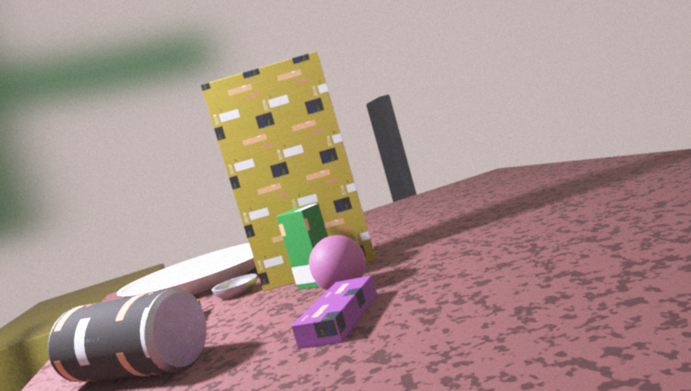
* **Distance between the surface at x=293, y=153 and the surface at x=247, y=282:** 6.6 inches
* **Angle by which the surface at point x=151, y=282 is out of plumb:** 57°
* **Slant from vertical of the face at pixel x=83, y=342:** 19°
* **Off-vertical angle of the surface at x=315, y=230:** 0°
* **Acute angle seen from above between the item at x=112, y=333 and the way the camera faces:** 66°
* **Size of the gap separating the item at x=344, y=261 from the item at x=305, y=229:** 0.7 inches
